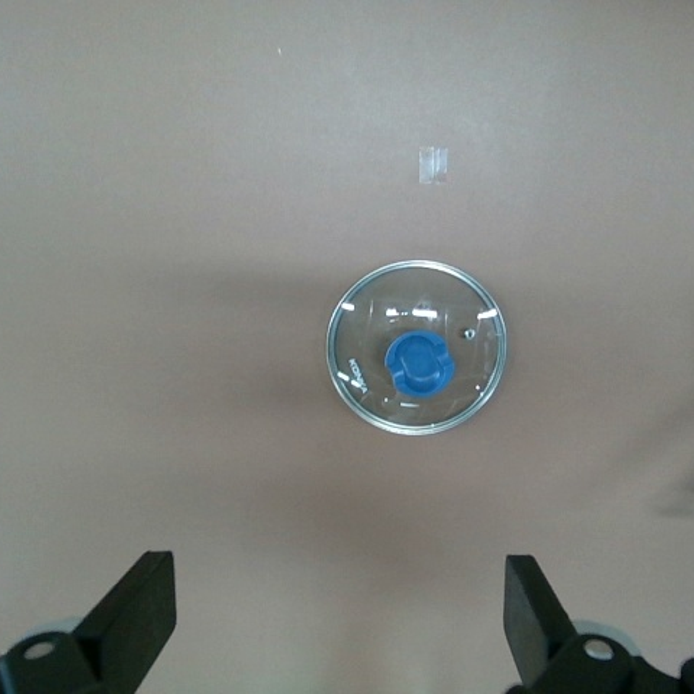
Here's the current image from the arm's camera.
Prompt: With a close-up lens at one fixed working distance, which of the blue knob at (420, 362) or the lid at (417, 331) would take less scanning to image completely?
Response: The blue knob.

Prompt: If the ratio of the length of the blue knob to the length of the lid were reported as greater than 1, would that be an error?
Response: Yes.

